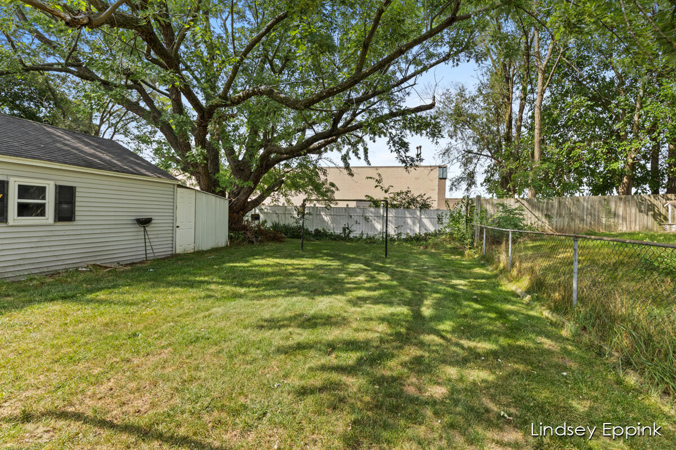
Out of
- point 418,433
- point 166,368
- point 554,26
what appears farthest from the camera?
point 554,26

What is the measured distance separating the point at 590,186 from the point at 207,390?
19402 mm

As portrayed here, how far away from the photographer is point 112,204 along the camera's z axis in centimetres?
735

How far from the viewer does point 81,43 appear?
9.30 meters

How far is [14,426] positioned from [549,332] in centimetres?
512

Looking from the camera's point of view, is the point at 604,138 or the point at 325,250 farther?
the point at 604,138

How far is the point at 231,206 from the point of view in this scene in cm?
1243

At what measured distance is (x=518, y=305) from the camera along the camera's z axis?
4.63 m

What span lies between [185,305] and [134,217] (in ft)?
16.6

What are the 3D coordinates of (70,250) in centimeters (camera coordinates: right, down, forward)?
(-614, 59, 653)

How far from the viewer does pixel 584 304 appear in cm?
360

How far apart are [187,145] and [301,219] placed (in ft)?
21.6

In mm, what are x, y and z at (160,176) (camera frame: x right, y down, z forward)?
(-5249, -1439, 8391)

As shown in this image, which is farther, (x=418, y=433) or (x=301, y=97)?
(x=301, y=97)

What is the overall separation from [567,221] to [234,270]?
40.6 ft

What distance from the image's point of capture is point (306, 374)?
2.59 meters

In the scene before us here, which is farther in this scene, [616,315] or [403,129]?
[403,129]

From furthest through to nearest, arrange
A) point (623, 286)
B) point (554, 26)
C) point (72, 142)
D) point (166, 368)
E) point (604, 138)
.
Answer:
point (604, 138)
point (554, 26)
point (72, 142)
point (623, 286)
point (166, 368)

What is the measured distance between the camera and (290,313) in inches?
165

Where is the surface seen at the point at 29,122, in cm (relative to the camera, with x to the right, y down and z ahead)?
(-798, -265, 735)

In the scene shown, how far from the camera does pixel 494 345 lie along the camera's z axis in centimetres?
326

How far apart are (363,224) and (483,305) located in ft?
33.8

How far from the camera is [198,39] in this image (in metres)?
8.73
